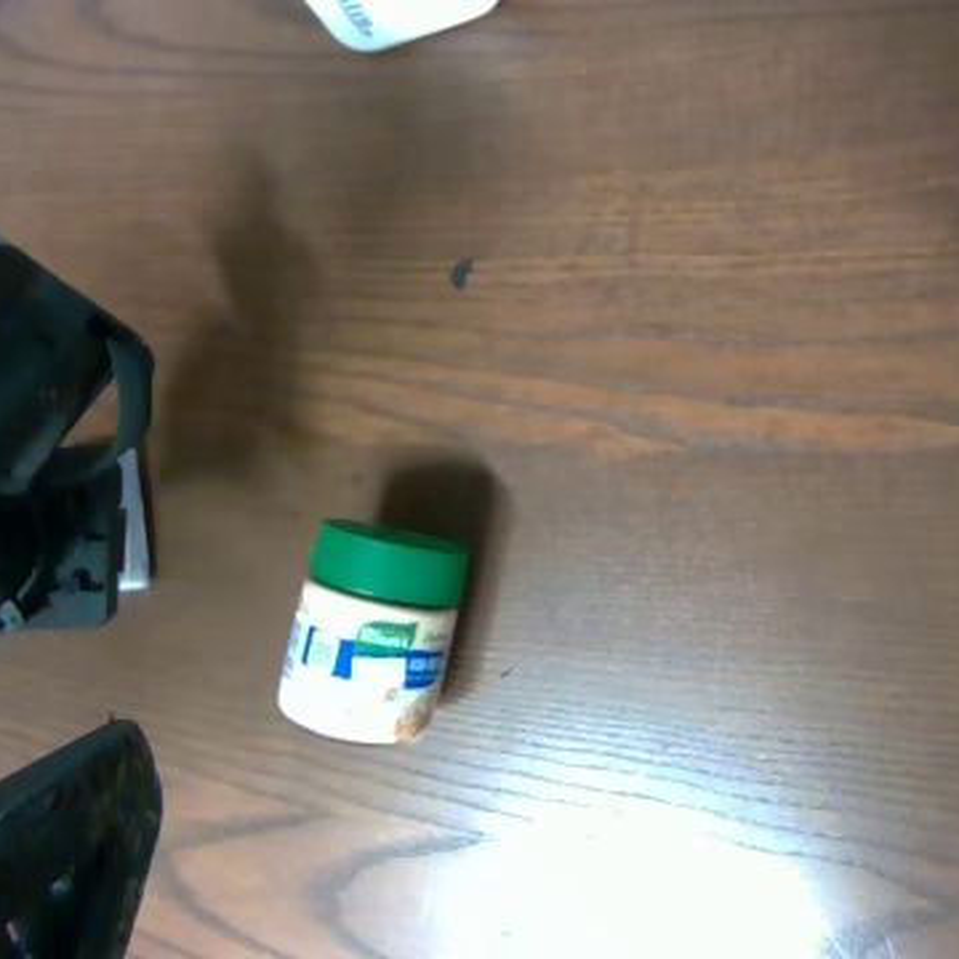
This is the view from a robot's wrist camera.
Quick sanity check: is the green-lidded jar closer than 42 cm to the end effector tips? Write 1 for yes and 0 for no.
1
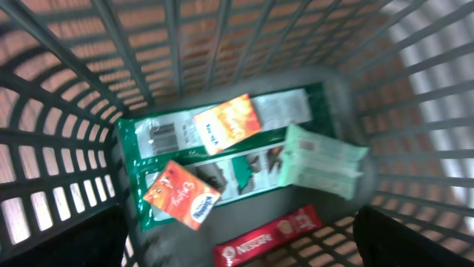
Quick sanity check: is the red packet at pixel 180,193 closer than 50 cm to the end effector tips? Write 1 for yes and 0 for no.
1
